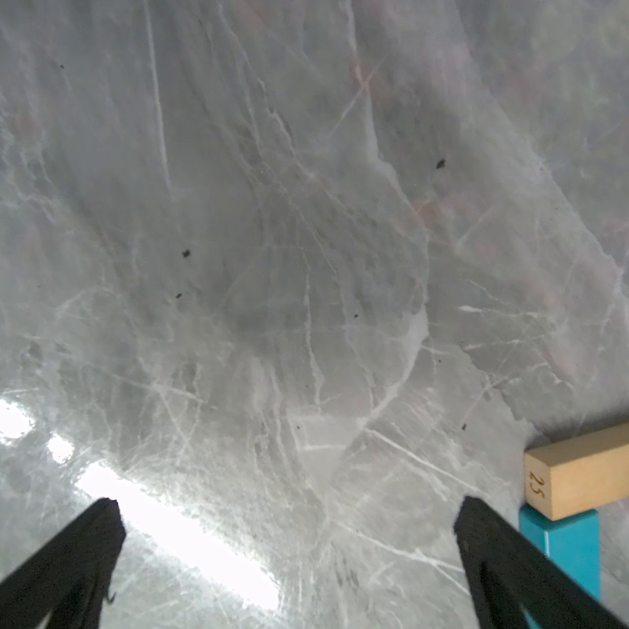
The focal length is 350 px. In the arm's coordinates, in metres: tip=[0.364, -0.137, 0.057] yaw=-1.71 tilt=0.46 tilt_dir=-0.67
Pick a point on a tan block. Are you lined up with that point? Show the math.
Tan block: pixel (589, 470)
Going straight down, the gripper lands at: (271, 444)
Error right in the image ~ 0.140 m
Error up in the image ~ -0.020 m
Image right, in the arm's axes = (cos(yaw), sin(yaw)) = (cos(-1.71), sin(-1.71)) = (-0.139, -0.990)
Image up, in the arm's axes = (-sin(yaw), cos(yaw)) = (0.990, -0.139)
Move = error right * image right + error up * image up = 0.140 * (-0.139, -0.990) + (-0.020) * (0.990, -0.139) = (-0.039, -0.136) m
New position = tip + move = (0.364, -0.137) + (-0.039, -0.136) = (0.325, -0.273) m
Length of the move = sqrt((-0.039)**2 + (-0.136)**2) = 0.141 m
Lined up (within 0.02 m)? 0.141 >= 0.02, so no
